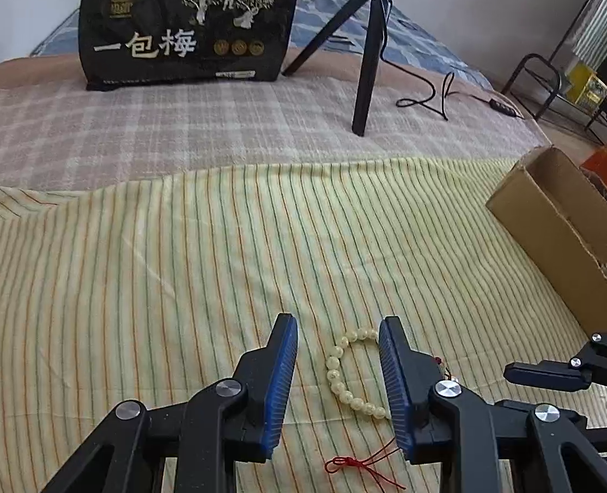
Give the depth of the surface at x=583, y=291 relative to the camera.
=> 242mm
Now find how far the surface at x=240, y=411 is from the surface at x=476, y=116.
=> 548mm
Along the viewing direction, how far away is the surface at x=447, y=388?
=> 74mm
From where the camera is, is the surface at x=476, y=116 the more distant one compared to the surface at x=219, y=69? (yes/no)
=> yes
